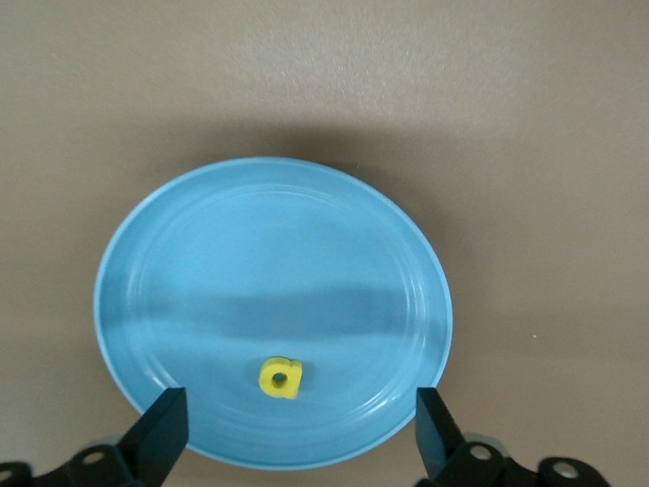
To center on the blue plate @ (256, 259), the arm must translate left.
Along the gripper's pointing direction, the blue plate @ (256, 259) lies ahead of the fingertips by 6.5 cm.
